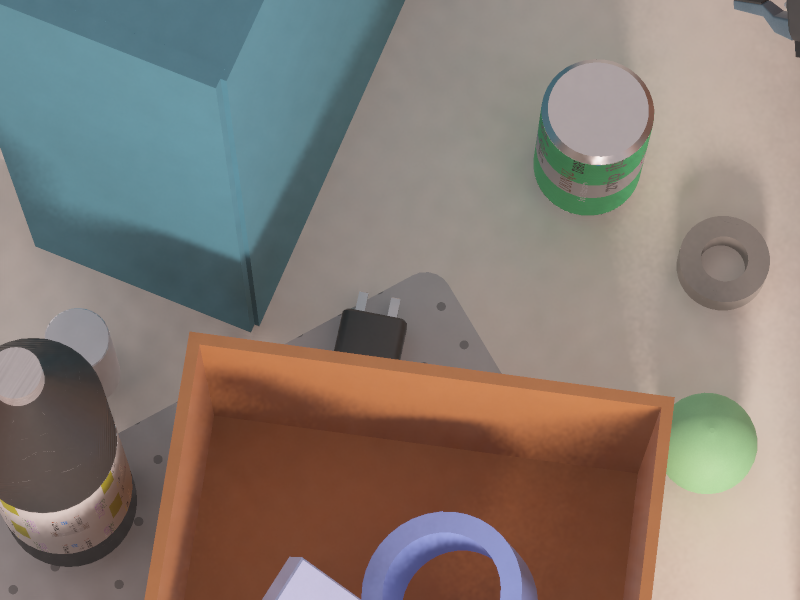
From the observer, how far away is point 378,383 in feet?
5.920

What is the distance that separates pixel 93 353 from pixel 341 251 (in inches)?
7.99

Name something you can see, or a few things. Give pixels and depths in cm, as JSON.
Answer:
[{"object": "can", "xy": [592, 137], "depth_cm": 188.5}, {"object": "ball", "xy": [710, 443], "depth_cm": 187.0}]

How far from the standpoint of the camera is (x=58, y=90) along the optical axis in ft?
5.385

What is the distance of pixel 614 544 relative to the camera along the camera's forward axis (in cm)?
191.2

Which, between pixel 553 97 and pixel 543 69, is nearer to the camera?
pixel 553 97

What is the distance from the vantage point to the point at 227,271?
184.4 centimetres

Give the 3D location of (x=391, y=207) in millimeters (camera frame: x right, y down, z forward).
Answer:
(-6, -63, 1986)

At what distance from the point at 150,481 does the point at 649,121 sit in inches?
16.01

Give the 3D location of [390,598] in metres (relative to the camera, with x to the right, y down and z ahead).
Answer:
(-0.006, 0.189, 1.830)

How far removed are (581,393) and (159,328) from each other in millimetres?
335

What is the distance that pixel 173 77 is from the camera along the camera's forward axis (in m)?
1.542

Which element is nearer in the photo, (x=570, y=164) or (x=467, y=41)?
(x=570, y=164)

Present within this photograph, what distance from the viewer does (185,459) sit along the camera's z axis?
178.6 cm

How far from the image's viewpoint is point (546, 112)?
1.891 metres

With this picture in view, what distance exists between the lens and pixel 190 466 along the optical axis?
1.823 metres

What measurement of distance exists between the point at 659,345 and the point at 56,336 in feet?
1.335
